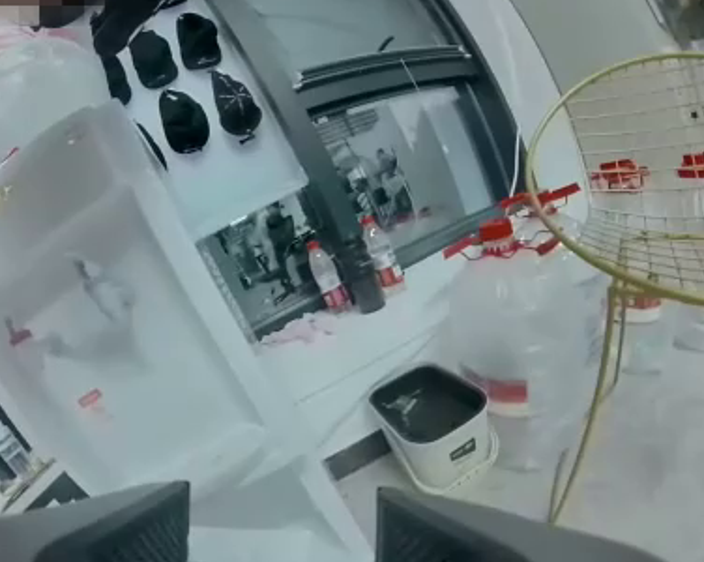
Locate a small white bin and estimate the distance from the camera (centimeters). (437,422), 60 cm
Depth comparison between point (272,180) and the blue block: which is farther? not in view
